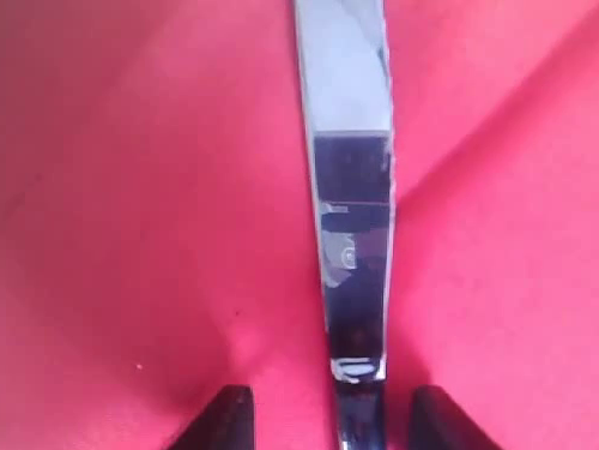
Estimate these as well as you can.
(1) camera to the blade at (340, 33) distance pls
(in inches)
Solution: 4.1 inches
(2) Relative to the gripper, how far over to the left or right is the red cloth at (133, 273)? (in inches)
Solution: left: 1.5 inches
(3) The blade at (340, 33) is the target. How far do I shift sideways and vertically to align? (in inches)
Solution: right: 0.1 inches, up: 2.9 inches
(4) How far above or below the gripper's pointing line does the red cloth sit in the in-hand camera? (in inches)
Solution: up: 1.1 inches
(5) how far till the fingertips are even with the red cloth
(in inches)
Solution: 0.4 inches
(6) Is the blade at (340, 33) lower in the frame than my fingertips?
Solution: no
